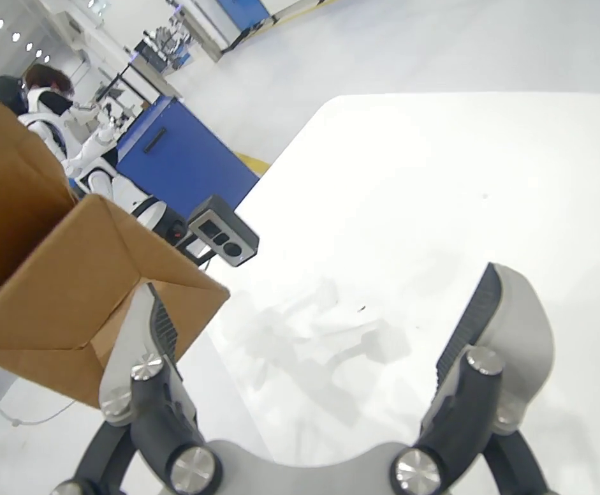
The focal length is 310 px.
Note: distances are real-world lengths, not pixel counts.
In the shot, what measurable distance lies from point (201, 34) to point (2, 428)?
640.3 cm

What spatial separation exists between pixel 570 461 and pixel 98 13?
7737mm

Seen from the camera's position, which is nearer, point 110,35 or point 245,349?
point 245,349

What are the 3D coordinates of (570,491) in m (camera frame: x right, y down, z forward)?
(0.203, 0.182, 0.198)

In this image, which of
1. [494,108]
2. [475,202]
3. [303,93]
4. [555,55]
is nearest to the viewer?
[475,202]

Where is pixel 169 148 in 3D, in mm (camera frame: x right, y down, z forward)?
(-586, -454, 1434)

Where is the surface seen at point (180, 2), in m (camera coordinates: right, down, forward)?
(-2.018, -4.182, 5.296)

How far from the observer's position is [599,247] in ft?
0.915

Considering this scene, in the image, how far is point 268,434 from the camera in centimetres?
37.0

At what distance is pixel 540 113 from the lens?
403mm

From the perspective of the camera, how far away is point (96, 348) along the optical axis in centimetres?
14.4

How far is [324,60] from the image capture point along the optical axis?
293.6 centimetres

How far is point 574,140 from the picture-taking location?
35.4 centimetres

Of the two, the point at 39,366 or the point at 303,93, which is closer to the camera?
the point at 39,366

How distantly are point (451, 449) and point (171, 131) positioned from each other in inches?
62.36

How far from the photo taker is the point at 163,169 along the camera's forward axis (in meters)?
1.460

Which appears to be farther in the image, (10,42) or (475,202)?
(10,42)

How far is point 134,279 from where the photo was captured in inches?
5.89

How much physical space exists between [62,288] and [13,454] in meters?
3.598

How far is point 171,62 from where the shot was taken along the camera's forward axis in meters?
5.765

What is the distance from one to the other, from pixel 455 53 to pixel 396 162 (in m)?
1.780

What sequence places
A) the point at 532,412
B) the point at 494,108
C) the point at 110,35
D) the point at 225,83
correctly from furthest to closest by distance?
the point at 110,35 > the point at 225,83 > the point at 494,108 > the point at 532,412

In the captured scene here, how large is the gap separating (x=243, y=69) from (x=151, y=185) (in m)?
3.906
